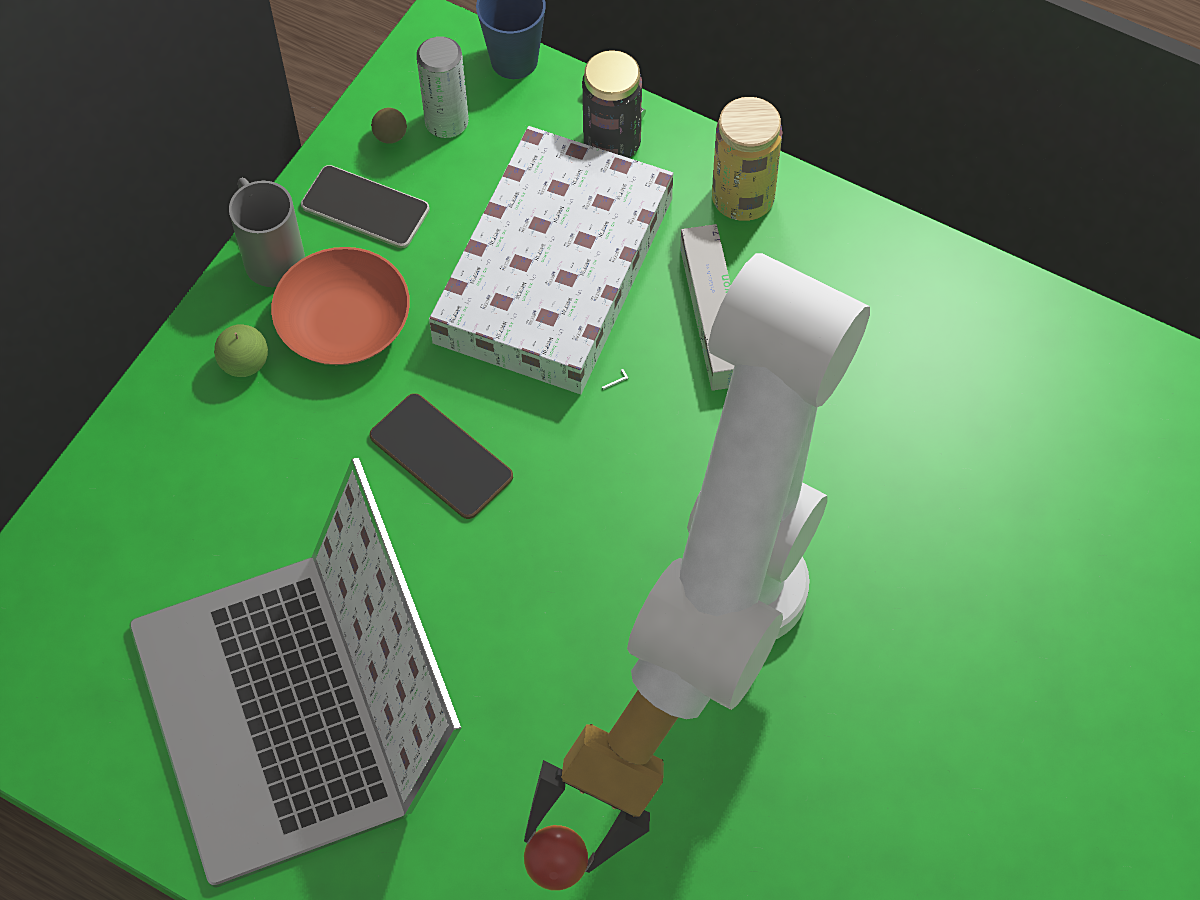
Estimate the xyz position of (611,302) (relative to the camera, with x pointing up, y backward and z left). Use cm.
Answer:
(16.6, -238.5, -1.3)

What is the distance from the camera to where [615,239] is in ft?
7.957

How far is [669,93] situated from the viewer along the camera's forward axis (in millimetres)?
2987

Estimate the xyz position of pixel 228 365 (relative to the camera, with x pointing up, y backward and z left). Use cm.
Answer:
(9.5, -236.9, 41.6)

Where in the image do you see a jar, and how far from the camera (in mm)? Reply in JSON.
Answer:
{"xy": [612, 103], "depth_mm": 2440}

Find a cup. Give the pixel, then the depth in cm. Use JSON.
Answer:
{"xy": [512, 34], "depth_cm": 251.1}

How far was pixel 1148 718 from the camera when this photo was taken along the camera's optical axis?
2204 mm

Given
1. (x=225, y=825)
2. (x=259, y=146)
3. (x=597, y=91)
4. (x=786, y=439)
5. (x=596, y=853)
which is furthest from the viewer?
(x=259, y=146)

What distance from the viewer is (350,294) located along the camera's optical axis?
2453mm

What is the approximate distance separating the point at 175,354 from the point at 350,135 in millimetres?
359

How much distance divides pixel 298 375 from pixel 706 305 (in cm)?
47.0

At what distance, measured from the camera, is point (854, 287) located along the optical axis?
2458 millimetres

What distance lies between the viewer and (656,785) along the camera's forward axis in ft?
6.414

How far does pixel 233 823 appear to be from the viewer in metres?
2.145

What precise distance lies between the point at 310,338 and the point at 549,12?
0.785 meters

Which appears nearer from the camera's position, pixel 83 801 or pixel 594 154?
pixel 83 801

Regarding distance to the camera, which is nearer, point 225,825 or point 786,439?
point 786,439

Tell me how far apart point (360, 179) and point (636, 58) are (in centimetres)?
59.5

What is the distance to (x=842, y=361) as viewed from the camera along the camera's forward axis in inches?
71.79
